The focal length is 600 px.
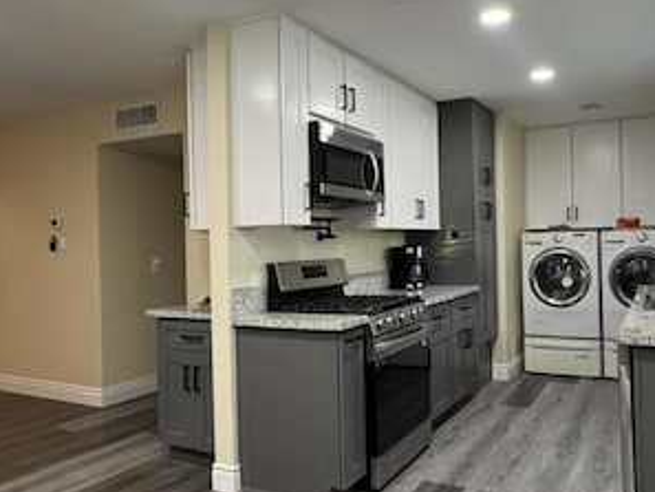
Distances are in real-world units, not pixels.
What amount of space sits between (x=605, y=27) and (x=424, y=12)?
104 cm

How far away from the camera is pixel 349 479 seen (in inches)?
113

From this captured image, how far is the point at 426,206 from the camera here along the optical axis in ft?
15.1

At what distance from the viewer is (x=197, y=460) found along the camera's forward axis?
11.9 feet

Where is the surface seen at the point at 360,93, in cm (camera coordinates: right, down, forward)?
(22, -95, 375)

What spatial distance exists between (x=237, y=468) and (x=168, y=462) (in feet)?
2.27

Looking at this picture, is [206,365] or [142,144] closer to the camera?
[206,365]

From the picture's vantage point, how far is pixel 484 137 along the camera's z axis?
504 centimetres

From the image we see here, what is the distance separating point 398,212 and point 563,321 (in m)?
2.11

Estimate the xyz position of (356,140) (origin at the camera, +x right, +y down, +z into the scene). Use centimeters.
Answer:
(18, -62, 353)

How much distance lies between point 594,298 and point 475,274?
46.9 inches

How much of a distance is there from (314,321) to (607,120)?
4.04 metres

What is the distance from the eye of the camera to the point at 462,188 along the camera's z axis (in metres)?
4.81

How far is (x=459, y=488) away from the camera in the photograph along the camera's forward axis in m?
2.97

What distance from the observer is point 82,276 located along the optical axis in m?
5.06

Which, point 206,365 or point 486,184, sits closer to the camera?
point 206,365

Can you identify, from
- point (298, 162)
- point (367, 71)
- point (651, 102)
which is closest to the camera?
point (298, 162)

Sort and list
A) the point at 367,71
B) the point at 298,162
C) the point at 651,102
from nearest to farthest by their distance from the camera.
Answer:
the point at 298,162 → the point at 367,71 → the point at 651,102

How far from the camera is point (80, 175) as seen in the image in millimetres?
5035

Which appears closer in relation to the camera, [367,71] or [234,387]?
[234,387]

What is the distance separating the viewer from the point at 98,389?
495 centimetres

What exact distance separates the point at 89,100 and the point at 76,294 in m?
1.55

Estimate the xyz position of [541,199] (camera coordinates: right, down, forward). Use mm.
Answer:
(2147, -459, 5820)
